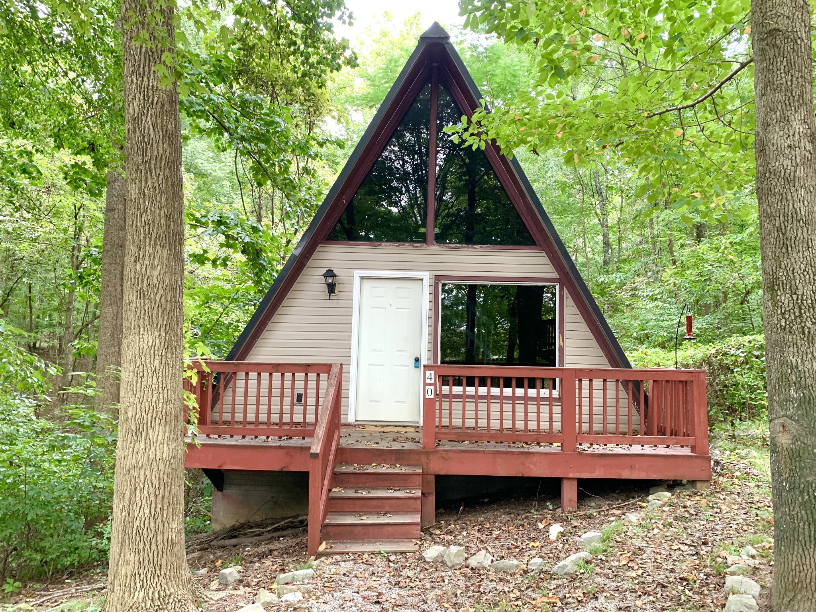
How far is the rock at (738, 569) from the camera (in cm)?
333.2
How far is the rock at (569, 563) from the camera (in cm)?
375.8
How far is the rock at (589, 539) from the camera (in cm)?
425.8
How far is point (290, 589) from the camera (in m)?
3.77
